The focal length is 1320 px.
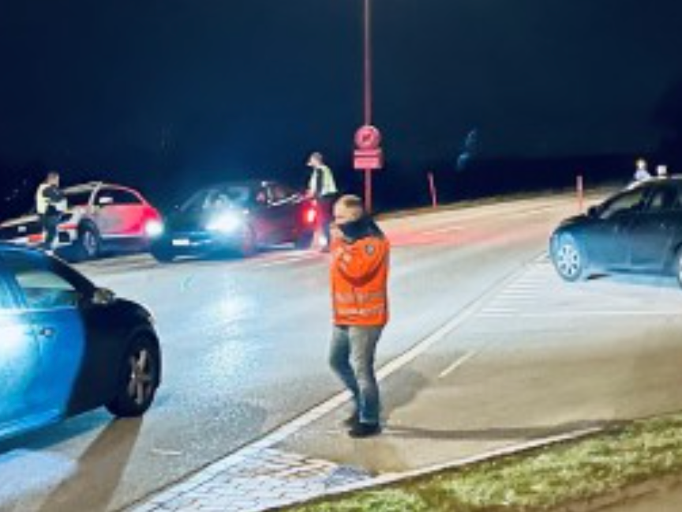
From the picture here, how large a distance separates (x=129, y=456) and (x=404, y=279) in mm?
11756

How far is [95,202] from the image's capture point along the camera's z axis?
2570 centimetres

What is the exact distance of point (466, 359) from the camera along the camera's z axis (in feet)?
39.2

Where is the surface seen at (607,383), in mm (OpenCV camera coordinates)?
(2083, 997, 10286)

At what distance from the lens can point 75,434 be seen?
357 inches

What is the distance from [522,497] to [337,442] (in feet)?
7.18

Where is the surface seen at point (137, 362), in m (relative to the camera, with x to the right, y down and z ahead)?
(-1.48, 0.77, 9.62)

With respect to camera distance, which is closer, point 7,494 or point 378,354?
point 7,494

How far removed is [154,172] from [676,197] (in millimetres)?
38394

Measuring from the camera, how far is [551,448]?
25.6 ft

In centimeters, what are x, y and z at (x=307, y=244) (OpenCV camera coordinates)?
(-67, -23, 2644)

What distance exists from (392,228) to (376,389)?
24129mm

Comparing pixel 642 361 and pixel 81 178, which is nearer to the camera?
pixel 642 361

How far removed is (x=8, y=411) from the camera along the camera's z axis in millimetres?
8112

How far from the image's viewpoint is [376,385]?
875cm

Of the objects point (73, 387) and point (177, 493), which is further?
point (73, 387)

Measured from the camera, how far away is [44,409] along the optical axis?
333 inches

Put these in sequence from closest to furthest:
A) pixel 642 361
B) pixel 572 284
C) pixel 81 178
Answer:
1. pixel 642 361
2. pixel 572 284
3. pixel 81 178

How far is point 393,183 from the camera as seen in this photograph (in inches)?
2122

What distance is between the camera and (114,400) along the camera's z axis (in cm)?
938

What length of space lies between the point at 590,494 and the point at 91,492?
279 cm

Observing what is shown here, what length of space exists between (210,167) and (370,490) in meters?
50.6

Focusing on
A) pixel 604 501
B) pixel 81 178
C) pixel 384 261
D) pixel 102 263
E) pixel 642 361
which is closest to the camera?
pixel 604 501
